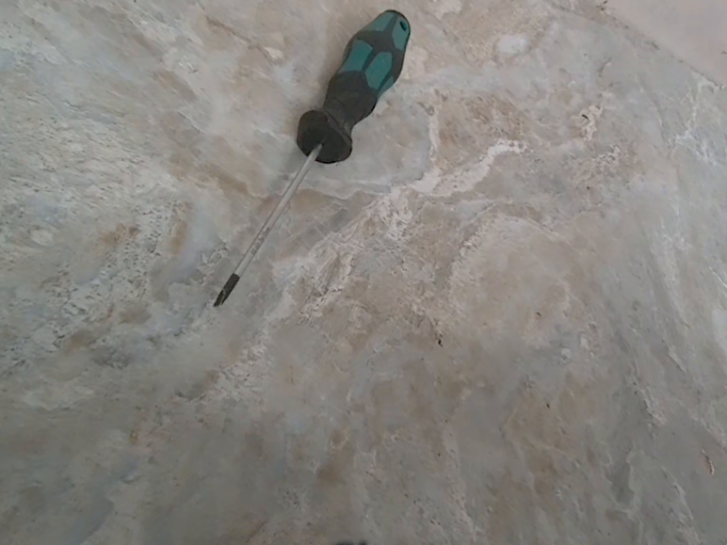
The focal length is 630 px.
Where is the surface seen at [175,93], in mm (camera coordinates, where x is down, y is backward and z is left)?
(-63, -233, 71)

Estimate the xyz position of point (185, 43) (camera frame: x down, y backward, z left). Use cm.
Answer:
(-8.4, -24.3, 7.0)

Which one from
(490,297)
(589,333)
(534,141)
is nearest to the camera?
(490,297)

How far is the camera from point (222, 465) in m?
0.199

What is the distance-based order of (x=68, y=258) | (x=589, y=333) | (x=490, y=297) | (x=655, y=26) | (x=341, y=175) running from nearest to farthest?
1. (x=68, y=258)
2. (x=341, y=175)
3. (x=490, y=297)
4. (x=589, y=333)
5. (x=655, y=26)

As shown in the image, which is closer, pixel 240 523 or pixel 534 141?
pixel 240 523

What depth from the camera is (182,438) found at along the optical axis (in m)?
0.195

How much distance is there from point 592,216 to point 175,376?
0.817 feet

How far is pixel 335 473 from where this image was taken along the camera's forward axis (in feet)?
0.713

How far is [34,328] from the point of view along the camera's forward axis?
0.182 metres

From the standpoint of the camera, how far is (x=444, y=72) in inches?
12.86

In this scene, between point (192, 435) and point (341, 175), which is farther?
point (341, 175)

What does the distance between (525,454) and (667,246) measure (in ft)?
0.622

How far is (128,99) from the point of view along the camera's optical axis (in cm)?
22.1

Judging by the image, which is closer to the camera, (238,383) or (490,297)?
(238,383)

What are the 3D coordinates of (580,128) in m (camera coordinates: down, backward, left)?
(-0.083, -0.380, -0.133)

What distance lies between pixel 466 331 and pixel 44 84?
0.599 ft

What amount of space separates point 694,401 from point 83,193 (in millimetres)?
316

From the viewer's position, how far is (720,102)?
51.8cm

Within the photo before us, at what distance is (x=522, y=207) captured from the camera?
32.2 cm

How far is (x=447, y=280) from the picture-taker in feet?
0.904

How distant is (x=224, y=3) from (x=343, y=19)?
0.203ft
